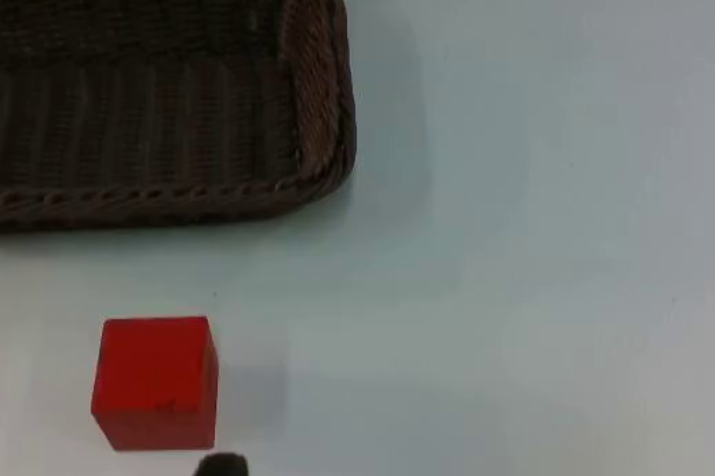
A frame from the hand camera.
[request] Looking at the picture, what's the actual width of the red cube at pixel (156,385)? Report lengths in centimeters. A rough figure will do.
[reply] Best guess: 6 centimeters.
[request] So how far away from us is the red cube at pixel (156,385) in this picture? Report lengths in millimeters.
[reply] Its depth is about 375 millimeters.
